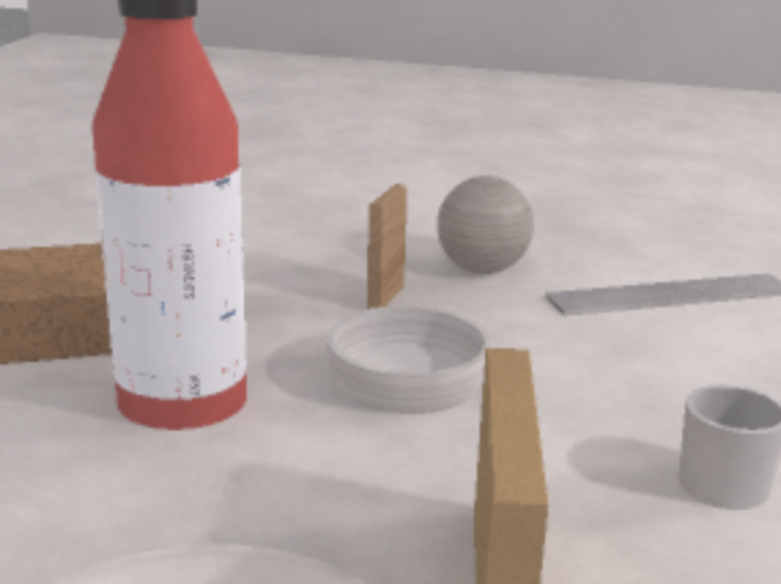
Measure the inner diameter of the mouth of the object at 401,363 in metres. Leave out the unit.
0.070

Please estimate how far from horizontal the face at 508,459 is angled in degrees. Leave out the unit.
1

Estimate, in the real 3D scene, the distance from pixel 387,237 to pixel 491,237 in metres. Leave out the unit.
0.066

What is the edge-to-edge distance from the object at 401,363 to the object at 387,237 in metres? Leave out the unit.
0.041

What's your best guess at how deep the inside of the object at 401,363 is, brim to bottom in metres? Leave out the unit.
0.019

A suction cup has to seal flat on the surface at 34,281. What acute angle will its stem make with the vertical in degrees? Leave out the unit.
0

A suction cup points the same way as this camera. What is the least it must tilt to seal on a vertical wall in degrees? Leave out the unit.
23

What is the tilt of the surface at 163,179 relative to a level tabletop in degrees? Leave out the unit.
90

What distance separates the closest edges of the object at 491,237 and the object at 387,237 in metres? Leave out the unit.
0.028

